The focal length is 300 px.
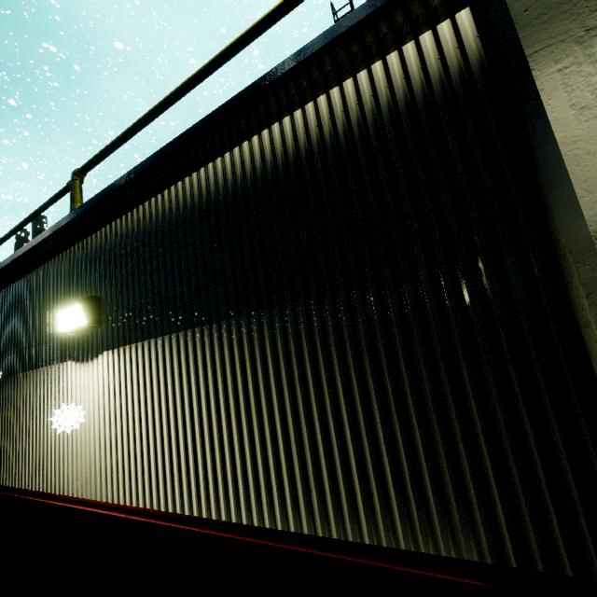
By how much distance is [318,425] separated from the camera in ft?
5.22

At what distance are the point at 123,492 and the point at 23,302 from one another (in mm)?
2737

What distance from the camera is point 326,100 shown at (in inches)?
68.8

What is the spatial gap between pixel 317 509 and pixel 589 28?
227 cm

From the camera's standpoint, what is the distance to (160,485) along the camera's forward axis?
7.03 ft

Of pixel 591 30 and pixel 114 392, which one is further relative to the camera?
pixel 114 392

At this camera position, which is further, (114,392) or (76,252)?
(76,252)

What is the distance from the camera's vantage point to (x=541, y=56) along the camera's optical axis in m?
1.07

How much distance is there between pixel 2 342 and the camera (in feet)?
12.5

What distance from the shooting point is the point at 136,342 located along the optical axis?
243 centimetres

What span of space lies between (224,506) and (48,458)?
7.69 ft

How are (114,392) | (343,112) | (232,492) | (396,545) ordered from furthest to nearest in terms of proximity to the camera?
(114,392)
(232,492)
(343,112)
(396,545)

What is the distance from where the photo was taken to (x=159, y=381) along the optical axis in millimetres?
2254

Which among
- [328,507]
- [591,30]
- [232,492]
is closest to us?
[591,30]

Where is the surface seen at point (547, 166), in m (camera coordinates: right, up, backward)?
(0.89, 0.47, -1.06)

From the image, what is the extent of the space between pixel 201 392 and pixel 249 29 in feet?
8.91

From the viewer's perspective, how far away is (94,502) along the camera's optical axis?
2520mm

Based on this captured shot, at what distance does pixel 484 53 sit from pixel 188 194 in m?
1.95

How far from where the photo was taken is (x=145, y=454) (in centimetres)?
225

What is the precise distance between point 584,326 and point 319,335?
1.08 m

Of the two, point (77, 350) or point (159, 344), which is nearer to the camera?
point (159, 344)

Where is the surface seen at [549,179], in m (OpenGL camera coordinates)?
(0.89, 0.42, -1.06)

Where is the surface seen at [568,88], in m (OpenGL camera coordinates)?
(0.93, 0.72, -1.03)
